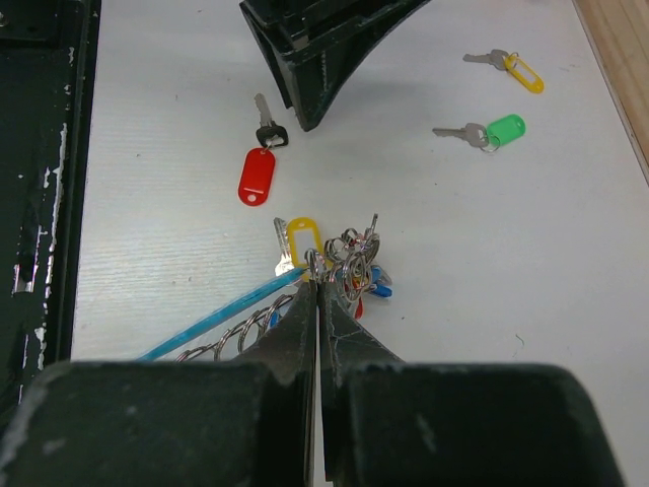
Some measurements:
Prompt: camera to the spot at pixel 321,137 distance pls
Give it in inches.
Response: ~12.7 in

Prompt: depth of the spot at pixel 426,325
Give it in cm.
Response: ~28.6 cm

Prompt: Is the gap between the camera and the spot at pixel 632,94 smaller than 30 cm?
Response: no

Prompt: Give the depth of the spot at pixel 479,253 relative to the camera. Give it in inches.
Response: ~12.4 in

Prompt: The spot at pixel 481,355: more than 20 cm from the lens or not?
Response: yes

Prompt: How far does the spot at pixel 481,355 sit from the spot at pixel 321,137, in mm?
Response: ~207 mm

